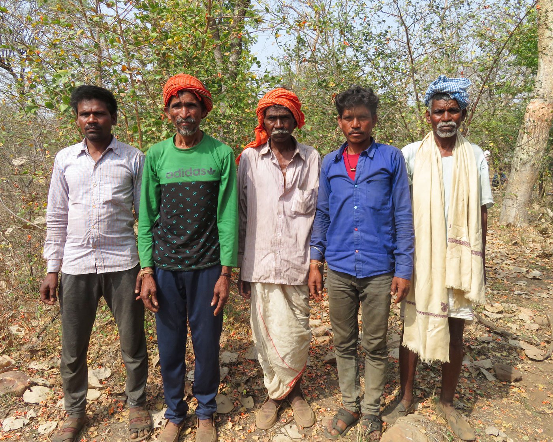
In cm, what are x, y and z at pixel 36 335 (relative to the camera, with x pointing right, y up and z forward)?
(-240, -115, 372)

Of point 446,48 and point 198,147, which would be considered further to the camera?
point 446,48

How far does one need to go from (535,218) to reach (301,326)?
301 inches

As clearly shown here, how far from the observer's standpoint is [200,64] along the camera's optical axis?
338 centimetres

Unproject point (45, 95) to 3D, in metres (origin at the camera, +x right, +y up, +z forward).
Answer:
(-2.09, 1.14, 3.38)

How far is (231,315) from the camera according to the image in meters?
4.05

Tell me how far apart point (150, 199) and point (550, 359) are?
12.5 feet

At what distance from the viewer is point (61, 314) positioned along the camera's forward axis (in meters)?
2.45

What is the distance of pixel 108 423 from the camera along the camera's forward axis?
2.73 meters

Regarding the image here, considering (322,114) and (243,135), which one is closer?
(243,135)

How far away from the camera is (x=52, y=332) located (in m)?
3.81

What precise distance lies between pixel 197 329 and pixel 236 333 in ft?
4.98

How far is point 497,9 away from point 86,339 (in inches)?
266

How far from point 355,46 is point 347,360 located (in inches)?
173

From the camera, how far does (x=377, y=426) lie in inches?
97.3

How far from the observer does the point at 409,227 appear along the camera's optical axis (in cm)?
230

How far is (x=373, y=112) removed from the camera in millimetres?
2342

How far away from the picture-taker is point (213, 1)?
3928mm

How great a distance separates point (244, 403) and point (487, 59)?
5155 mm

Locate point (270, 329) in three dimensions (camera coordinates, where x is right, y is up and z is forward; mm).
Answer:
(-40, -754, 2582)

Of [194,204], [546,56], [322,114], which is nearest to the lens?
[194,204]

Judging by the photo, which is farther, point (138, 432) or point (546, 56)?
point (546, 56)

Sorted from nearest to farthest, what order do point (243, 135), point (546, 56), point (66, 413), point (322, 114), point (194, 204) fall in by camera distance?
point (194, 204), point (66, 413), point (243, 135), point (322, 114), point (546, 56)
